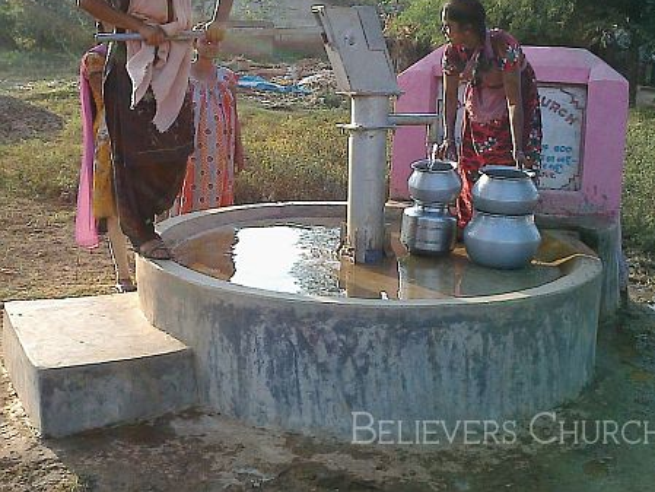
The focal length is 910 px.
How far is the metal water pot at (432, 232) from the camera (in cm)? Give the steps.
Endpoints: (400, 229), (456, 229)
Real size ≈ 24.7 cm
Apparent size = 456 − 400 = 56 px
Distance = focal length × real size / apparent size = 910 × 24.7 / 56 = 401.4 cm
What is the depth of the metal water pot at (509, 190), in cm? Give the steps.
Endpoints: (471, 191), (538, 191)
Real size ≈ 27.3 cm
Apparent size = 538 − 471 = 67 px
Distance = focal length × real size / apparent size = 910 × 27.3 / 67 = 370.8 cm
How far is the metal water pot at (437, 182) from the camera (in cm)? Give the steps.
Endpoints: (407, 182), (460, 182)
Real size ≈ 23.0 cm
Apparent size = 460 − 407 = 53 px
Distance = focal length × real size / apparent size = 910 × 23.0 / 53 = 394.9 cm
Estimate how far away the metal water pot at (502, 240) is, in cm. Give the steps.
Endpoints: (463, 239), (541, 239)
Real size ≈ 32.6 cm
Apparent size = 541 − 463 = 78 px
Distance = focal length × real size / apparent size = 910 × 32.6 / 78 = 380.3 cm
